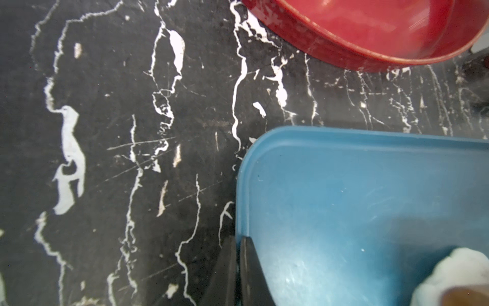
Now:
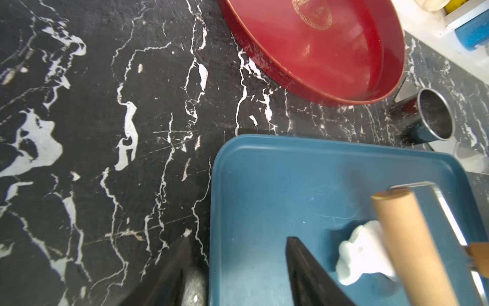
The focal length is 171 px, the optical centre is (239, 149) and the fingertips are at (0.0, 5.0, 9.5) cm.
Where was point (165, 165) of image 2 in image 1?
[131, 196]
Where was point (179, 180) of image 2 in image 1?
[153, 216]
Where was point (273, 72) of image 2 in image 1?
[287, 29]
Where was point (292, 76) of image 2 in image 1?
[318, 31]
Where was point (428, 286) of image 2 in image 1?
out of view
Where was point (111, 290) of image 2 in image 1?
out of view
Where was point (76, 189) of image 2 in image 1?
[0, 250]
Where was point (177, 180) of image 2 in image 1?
[150, 216]
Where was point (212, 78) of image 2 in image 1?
[192, 51]
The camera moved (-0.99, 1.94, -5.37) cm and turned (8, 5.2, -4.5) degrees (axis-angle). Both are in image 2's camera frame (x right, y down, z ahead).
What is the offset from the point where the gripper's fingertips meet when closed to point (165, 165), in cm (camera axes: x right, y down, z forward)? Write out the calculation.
In image 1: (131, 196)
Lens distortion: small
Without the rotation = (131, 196) rotated by (-8, -5.2, 4.5) degrees = (97, 217)
Parallax in x = 97 - 165 = -68 px
Pixels from centre = 97 - 239 = -142 px
Depth = (focal length × move right - pixels from centre × move ahead) / parallax = (171 × (-0.99) - (-142) × (-5.37)) / (-68) = (-169.29 - 762.54) / (-68) = -931.83 / (-68) = 13.7 cm
Right of the camera = (x - centre x) × depth / focal length = (165 - 239) × 13.7 / 171 = -5.9 cm
Down from the camera = (y - centre y) × depth / focal length = (165 - 149) × 13.7 / 171 = 1.3 cm
From the fingertips = (right, down, depth) - fingertips = (-5.9, 1.3, 13.7) - (0.0, 5.0, 9.5) = (-5.9, -3.7, 4.2) cm
If I closed now, would that point be between the fingertips? no
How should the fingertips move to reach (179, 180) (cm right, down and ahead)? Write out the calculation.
In image 1: (153, 216)
Lens distortion: small
Without the rotation = (153, 216) rotated by (-8, -5.2, 4.5) degrees = (119, 241)
Parallax in y = 241 - 180 = 61 px
Pixels from centre = 241 - 149 = 92 px
Depth = (focal length × move down - pixels from centre × move ahead) / parallax = (171 × 1.94 - 92 × (-5.37)) / 61 = (331.74 - (-494.04)) / 61 = 825.78 / 61 = 13.5 cm
Right of the camera ≈ -4.7 cm
Down from the camera ≈ 2.3 cm
From the fingertips = (right, down, depth) - fingertips = (-4.7, 2.3, 13.5) - (0.0, 5.0, 9.5) = (-4.7, -2.7, 4.0) cm
If I closed now, would that point be between the fingertips? no
